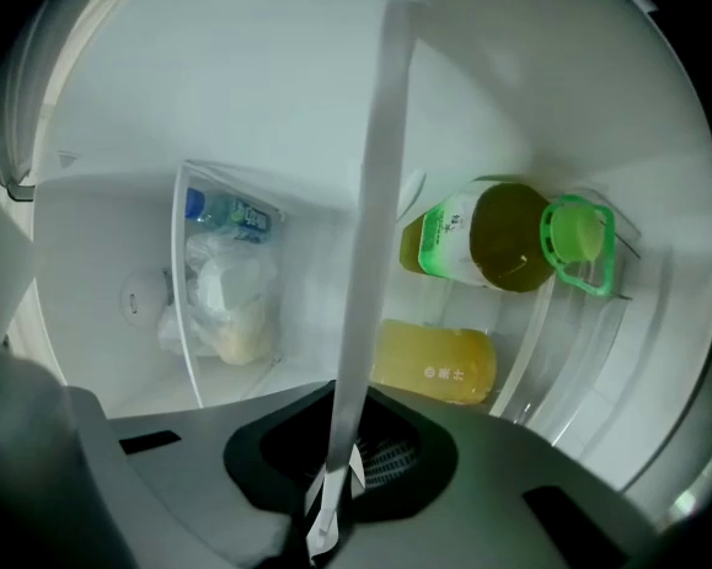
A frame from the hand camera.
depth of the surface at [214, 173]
~17.1 centimetres
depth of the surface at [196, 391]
~18.3 centimetres
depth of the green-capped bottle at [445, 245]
~14.8 centimetres
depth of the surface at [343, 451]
~7.5 centimetres
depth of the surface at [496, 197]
~10.9 centimetres
